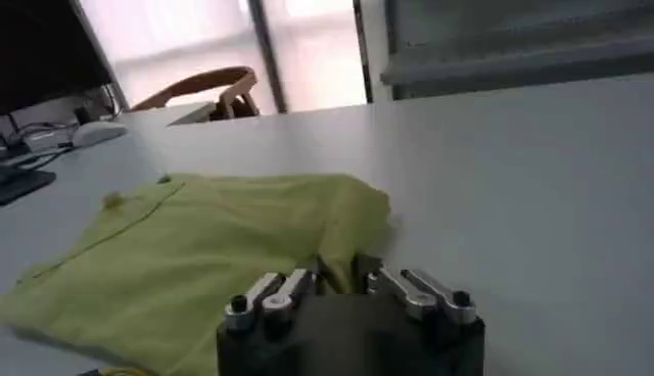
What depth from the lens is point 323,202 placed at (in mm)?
254

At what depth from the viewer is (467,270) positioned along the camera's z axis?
20.5 centimetres

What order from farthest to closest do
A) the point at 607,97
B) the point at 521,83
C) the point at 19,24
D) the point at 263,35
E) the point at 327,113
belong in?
the point at 263,35
the point at 521,83
the point at 19,24
the point at 327,113
the point at 607,97

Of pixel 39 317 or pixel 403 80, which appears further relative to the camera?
pixel 403 80

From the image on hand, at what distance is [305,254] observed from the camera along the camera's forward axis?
0.786ft

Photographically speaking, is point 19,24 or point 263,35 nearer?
point 19,24

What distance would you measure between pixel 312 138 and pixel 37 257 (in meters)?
0.330

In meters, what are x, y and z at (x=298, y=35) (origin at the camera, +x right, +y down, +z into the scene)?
(-0.158, -0.780, 1.652)

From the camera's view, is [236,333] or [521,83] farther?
[521,83]

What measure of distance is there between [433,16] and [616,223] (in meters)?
1.239

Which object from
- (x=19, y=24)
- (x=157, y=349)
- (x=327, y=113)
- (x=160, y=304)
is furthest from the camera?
(x=19, y=24)

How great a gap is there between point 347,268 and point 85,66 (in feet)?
3.531

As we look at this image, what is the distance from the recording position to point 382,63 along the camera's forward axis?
4.022ft

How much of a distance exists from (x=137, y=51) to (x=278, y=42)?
3.188 feet

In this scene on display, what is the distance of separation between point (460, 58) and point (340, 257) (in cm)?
98.0

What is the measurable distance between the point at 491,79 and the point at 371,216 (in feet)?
3.956

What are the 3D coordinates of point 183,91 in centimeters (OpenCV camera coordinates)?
(-81.2, -56.8, 185.3)

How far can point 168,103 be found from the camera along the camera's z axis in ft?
6.110

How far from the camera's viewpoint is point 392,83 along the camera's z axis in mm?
1034

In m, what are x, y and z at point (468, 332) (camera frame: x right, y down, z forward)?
(0.047, 0.047, 0.116)

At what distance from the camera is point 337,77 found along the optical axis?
168.7 centimetres

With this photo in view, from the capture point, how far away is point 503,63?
0.912m

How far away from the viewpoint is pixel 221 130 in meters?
0.613
